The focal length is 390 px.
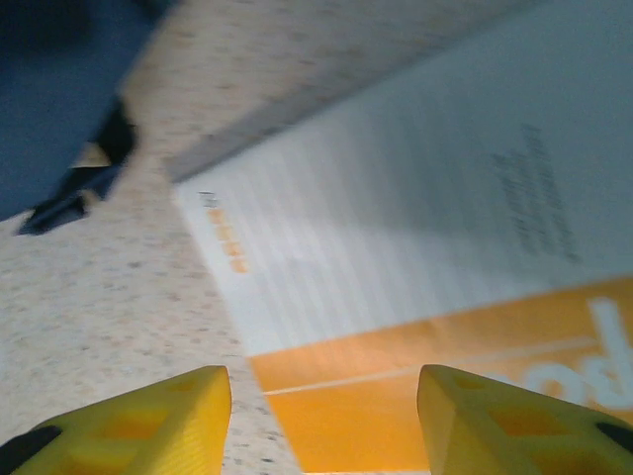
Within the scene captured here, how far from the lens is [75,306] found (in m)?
0.201

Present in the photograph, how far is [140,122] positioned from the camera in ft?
0.504

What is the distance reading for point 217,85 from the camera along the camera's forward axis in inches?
5.42

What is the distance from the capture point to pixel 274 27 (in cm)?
12.5

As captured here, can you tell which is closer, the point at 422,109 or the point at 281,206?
the point at 422,109

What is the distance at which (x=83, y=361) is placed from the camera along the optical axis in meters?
0.211

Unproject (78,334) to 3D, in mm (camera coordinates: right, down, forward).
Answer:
(-129, 50, 206)

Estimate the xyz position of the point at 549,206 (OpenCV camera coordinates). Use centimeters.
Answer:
(6.7, -1.0, 11.1)

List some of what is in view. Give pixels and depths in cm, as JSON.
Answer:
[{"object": "bag", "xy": [425, 228], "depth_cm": 12.5}]

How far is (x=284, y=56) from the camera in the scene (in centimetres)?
12.6

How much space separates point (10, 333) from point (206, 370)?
217 millimetres

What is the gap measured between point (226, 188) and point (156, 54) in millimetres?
55

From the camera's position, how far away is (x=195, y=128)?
145 millimetres

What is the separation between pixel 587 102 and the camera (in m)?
0.101

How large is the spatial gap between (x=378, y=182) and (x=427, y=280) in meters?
0.037

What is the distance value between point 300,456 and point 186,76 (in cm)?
16.5

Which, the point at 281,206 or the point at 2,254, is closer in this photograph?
the point at 281,206

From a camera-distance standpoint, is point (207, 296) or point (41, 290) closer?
point (207, 296)
